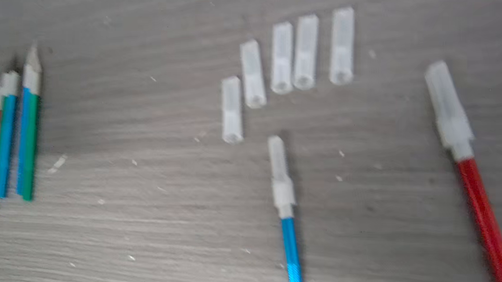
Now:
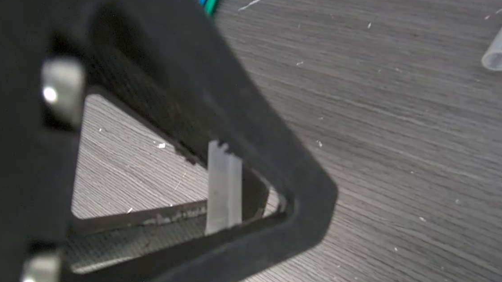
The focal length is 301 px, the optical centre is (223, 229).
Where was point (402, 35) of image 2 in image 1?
[154, 163]
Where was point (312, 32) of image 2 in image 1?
[102, 176]
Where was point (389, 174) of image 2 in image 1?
[179, 265]
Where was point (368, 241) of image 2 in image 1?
out of view
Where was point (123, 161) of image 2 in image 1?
out of view
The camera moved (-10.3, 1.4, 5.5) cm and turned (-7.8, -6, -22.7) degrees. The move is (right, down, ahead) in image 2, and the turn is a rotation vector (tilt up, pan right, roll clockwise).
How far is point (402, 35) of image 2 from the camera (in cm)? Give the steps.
Same point in image 1: (154, 163)
Lens distortion: small, but non-square pixels can throw off triangulation
Depth ≈ 17.2 cm
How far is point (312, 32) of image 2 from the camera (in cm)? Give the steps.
Same point in image 1: (102, 176)
Lens distortion: small, but non-square pixels can throw off triangulation
Depth ≈ 19.5 cm
